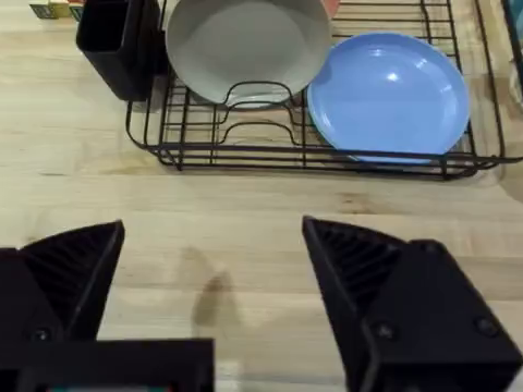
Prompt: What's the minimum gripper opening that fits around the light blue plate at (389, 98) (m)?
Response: 0.181 m.

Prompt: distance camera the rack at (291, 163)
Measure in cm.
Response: 48.5 cm.

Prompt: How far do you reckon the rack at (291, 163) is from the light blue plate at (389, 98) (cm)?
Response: 13.9 cm.

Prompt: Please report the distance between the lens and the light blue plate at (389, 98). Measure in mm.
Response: 476 mm.

